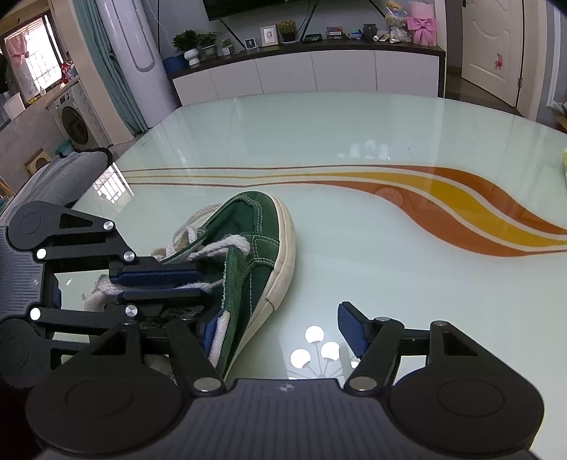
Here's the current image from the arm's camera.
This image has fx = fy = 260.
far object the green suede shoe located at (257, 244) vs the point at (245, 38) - the point at (245, 38)
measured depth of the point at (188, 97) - 191.0 centimetres
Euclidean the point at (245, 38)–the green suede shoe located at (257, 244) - 230.1 centimetres
